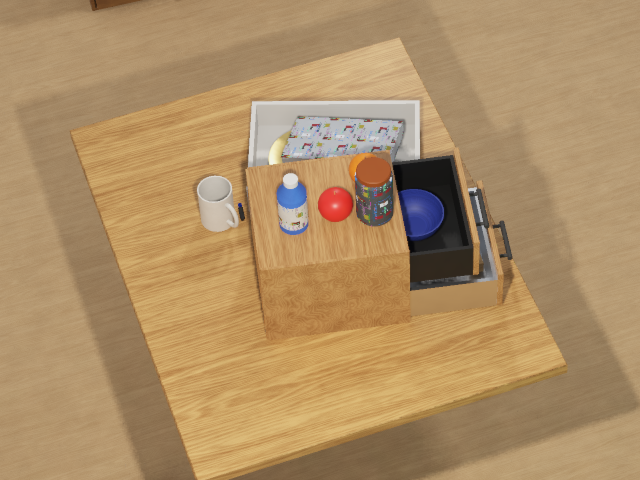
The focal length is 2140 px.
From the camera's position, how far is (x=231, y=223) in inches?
184.74

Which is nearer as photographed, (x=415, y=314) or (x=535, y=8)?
(x=415, y=314)

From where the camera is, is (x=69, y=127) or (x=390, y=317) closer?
(x=390, y=317)

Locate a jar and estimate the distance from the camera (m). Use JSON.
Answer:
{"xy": [374, 191], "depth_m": 4.299}

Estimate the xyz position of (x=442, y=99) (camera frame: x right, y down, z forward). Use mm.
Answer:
(341, -391, 5951)

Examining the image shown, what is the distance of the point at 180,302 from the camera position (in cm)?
460.2

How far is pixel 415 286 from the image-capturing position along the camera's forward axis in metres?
4.59

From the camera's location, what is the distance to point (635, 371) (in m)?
5.37

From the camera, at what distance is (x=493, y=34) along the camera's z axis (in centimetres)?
609.5

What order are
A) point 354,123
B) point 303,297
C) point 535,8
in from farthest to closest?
1. point 535,8
2. point 354,123
3. point 303,297

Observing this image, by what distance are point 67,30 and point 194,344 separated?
6.216 ft

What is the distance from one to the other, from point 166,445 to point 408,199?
3.617 ft

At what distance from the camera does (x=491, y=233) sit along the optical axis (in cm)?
453.4

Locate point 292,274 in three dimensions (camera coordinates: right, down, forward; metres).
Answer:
(-0.056, 0.070, 4.360)

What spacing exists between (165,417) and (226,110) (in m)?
0.86

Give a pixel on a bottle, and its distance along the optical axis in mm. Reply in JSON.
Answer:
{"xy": [292, 206], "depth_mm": 4317}

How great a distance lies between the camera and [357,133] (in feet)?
15.64

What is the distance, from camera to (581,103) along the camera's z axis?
19.428ft

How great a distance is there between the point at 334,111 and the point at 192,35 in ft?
4.53
